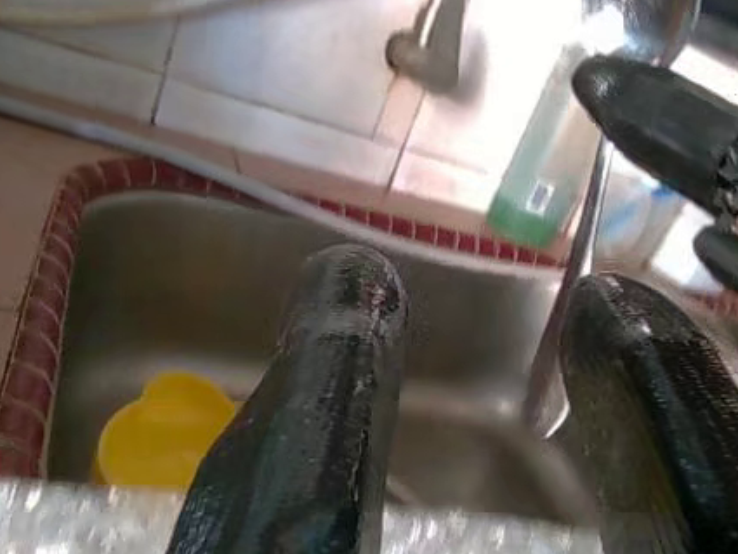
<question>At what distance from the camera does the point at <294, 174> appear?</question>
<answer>0.534 meters from the camera.</answer>
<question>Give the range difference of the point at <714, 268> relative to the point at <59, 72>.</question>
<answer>Depth difference is -0.280 meters.</answer>
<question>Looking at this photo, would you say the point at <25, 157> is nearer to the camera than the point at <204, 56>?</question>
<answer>yes</answer>
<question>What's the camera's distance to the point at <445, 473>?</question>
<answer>It's about 0.537 meters away.</answer>
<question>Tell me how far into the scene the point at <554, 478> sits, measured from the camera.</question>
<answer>Looks like 0.557 meters.</answer>
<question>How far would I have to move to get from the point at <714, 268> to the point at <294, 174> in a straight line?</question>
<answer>Looks like 0.379 meters.</answer>
